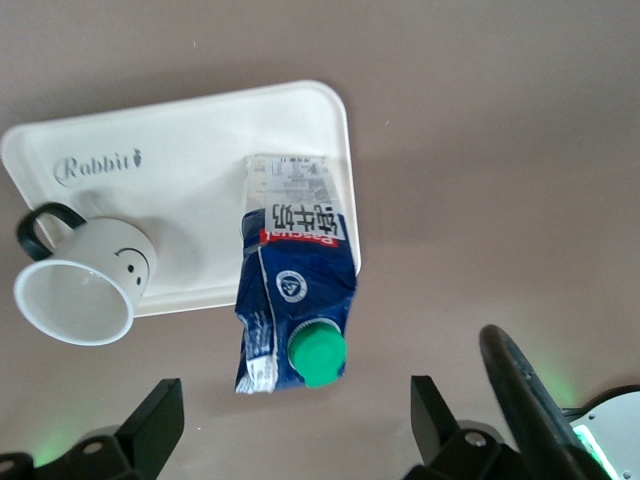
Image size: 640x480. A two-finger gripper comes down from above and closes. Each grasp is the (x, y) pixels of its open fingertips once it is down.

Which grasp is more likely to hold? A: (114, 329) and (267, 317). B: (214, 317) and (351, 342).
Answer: B

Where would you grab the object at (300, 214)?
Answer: [[232, 350], [361, 299]]

